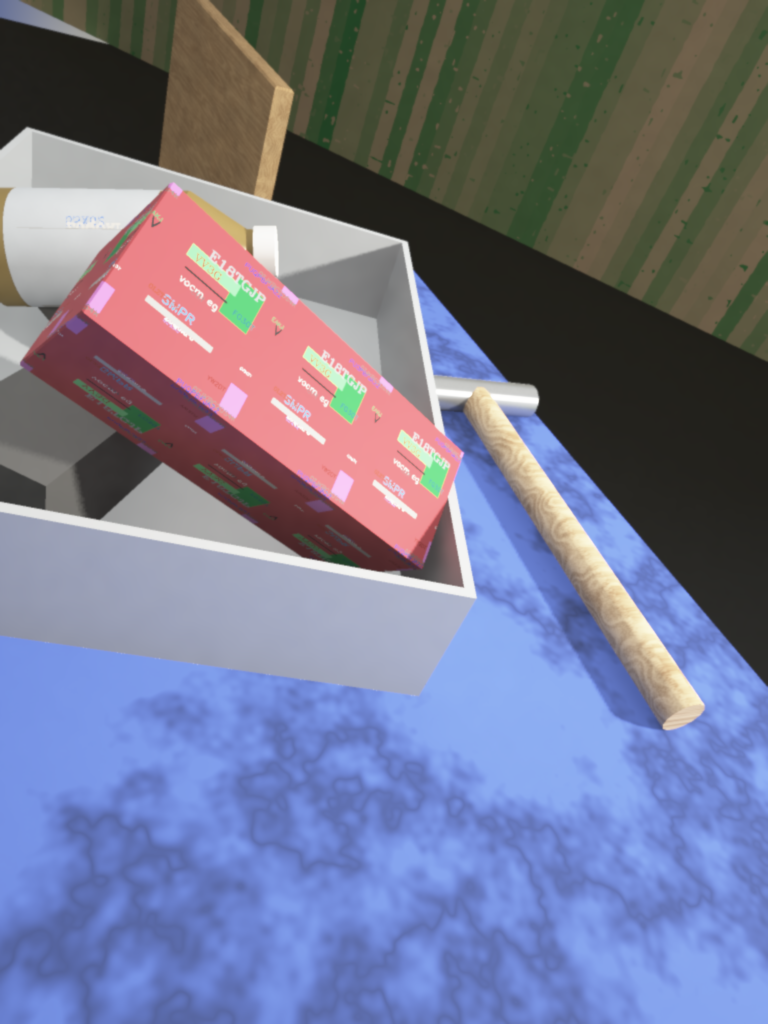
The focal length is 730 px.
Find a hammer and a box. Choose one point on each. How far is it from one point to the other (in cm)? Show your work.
Hammer: at (572, 544), depth ≈ 46.3 cm
Box: at (247, 393), depth ≈ 29.5 cm
Difference across the image ≈ 18.6 cm
Depth difference = 46.3 − 29.5 = 16.8 cm
Distance = √(difference across the image² + depth difference²) = √(18.6² + 16.8²) = 25.1 cm
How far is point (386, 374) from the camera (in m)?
0.57
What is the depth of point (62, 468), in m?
0.32
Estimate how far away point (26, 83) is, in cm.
325.3
